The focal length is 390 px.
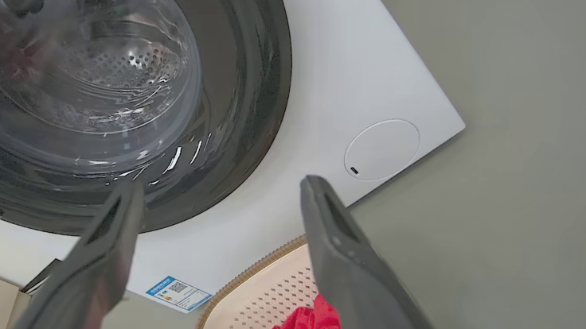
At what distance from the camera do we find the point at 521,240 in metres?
0.573

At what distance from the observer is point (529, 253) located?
559mm

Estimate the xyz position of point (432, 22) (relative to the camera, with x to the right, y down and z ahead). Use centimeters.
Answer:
(29.4, -30.7, 90.7)

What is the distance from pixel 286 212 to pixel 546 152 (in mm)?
392

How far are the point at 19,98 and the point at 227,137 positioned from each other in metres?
0.298

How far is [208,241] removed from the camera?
2.392 ft

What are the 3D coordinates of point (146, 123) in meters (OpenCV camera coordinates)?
(-0.211, -0.060, 0.544)

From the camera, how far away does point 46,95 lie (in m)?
0.501

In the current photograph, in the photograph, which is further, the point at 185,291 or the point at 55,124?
the point at 185,291

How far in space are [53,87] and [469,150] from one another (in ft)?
2.115

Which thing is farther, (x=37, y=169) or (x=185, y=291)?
(x=185, y=291)

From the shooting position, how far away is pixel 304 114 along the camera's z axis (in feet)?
1.940

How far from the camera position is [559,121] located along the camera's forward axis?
0.633 m

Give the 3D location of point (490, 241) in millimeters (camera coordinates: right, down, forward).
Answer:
(263, 105, 596)

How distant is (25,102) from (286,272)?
45.8 cm

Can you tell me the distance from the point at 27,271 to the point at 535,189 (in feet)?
5.710

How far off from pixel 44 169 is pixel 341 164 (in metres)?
0.473

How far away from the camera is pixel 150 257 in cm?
72.3

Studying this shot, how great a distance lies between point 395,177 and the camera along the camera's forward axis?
2.477ft

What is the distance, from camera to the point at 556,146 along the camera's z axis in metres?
0.615

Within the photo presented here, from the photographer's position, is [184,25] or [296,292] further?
[296,292]
